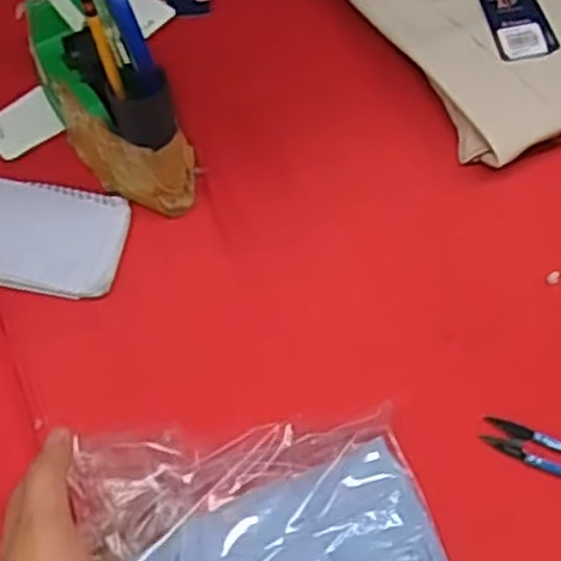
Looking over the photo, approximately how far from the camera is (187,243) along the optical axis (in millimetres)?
644

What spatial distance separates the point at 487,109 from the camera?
0.65m

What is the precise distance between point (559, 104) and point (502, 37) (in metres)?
0.08

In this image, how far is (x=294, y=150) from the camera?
66.8 cm

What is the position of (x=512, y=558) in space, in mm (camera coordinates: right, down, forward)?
(163, 195, 579)

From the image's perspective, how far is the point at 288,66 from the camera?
69.7cm

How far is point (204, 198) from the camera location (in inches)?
25.74

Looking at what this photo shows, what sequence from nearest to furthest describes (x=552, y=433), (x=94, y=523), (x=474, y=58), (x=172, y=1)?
1. (x=94, y=523)
2. (x=552, y=433)
3. (x=474, y=58)
4. (x=172, y=1)

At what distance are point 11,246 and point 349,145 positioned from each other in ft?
0.88

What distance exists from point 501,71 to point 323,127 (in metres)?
0.15

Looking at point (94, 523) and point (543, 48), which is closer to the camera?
point (94, 523)

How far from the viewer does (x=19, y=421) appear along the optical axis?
0.58 metres

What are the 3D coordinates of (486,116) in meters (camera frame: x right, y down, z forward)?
(0.162, -0.129, 0.644)

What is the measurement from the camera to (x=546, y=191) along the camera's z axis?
64.9cm

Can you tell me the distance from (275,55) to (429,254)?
218mm

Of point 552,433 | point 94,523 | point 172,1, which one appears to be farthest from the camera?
point 172,1

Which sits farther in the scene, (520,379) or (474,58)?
(474,58)

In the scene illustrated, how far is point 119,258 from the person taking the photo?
2.066ft

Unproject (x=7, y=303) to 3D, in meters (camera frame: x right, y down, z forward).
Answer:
(-0.195, 0.017, 0.615)

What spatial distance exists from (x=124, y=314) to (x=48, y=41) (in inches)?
8.85

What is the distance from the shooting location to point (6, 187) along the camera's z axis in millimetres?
633

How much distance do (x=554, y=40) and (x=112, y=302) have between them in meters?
0.42

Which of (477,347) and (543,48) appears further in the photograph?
(543,48)
